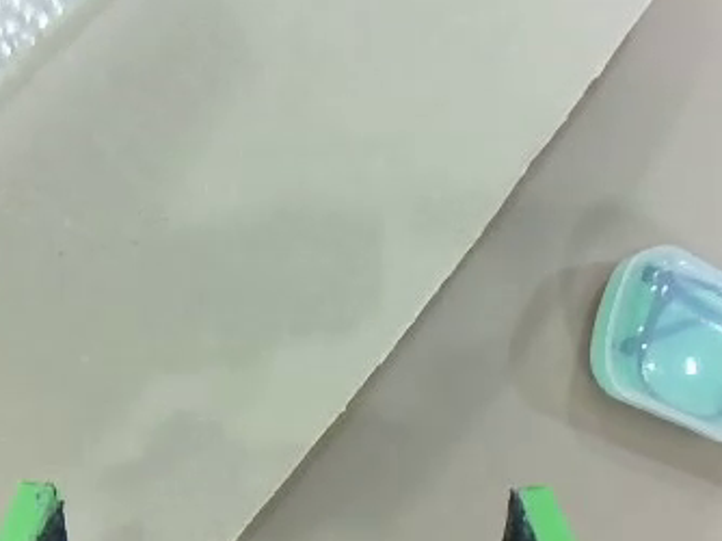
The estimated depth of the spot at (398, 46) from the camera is 0.206 meters.
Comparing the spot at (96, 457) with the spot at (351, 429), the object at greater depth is the spot at (351, 429).
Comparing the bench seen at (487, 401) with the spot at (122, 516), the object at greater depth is the bench seen at (487, 401).
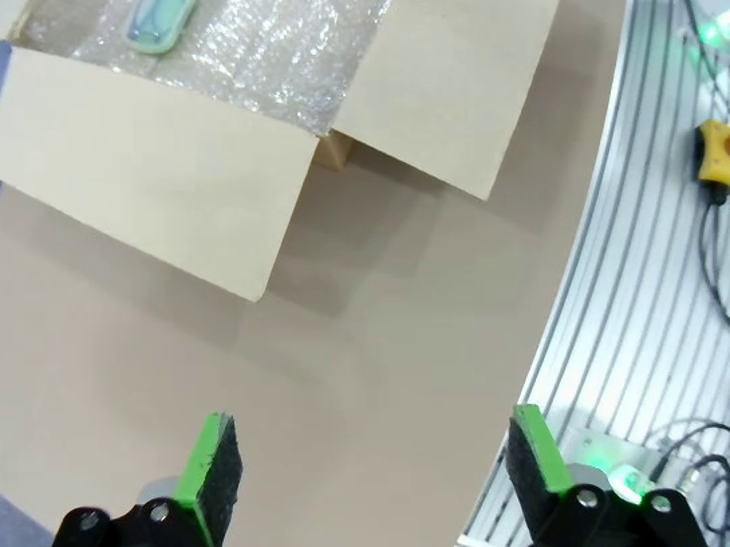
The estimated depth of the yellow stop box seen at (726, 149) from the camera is 0.484 meters.
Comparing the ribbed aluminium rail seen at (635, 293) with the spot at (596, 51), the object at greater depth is the ribbed aluminium rail seen at (635, 293).
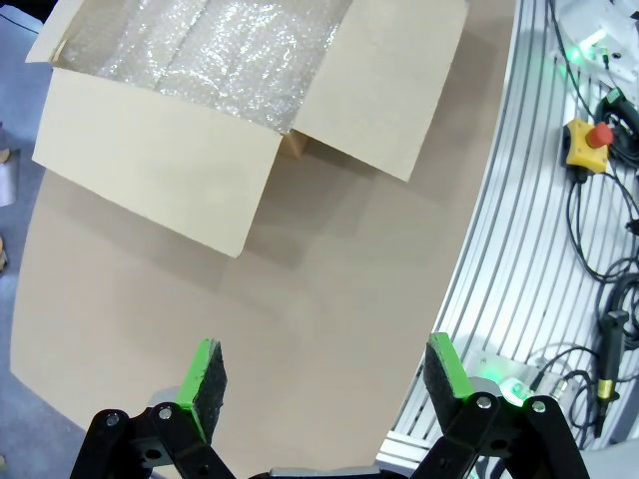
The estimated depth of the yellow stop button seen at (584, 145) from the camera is 0.484 meters.
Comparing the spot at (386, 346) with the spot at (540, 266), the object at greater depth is the spot at (540, 266).
